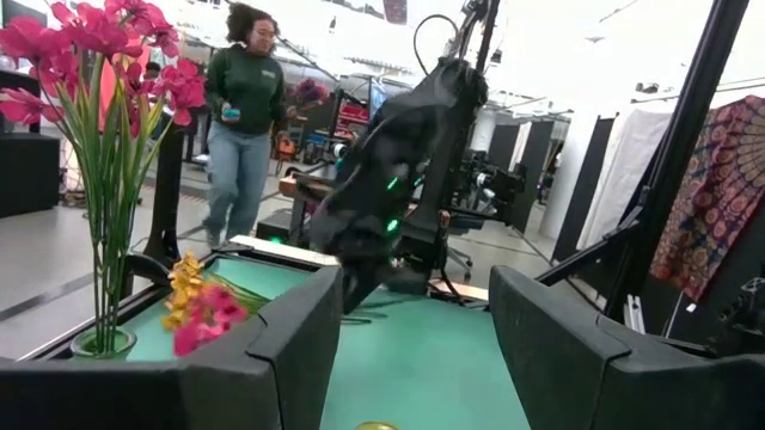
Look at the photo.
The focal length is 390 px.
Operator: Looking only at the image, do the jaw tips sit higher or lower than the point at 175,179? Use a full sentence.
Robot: The jaw tips are lower in the image.
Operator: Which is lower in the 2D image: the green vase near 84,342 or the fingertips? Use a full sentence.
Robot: The green vase near 84,342 is lower in the 2D image.
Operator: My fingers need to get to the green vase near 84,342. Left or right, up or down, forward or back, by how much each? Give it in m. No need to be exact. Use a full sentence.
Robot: Reaching the green vase near 84,342 means the fingers travel 0.22 metres left, 0.12 metres down and 0.12 metres forward.
